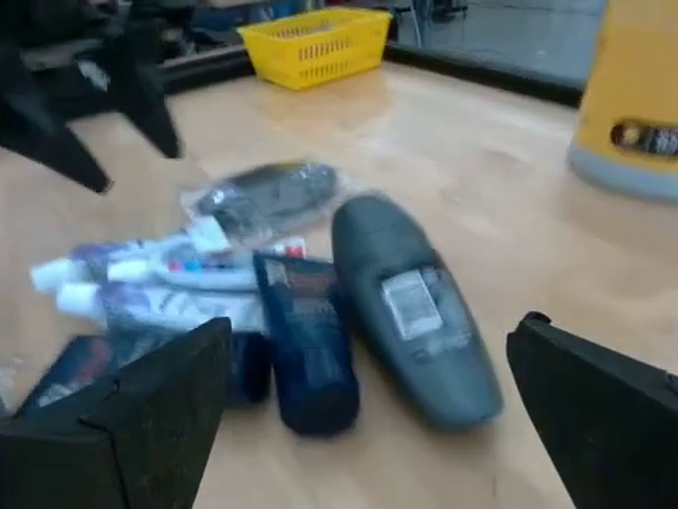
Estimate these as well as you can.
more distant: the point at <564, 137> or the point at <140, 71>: the point at <564, 137>
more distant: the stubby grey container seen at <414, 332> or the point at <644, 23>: the point at <644, 23>
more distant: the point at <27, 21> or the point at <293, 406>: the point at <27, 21>
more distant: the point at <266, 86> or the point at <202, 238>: the point at <266, 86>
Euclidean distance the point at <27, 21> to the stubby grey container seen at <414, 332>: 23.2 cm
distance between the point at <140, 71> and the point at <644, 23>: 27.0 cm
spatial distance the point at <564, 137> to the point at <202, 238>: 28.8 cm
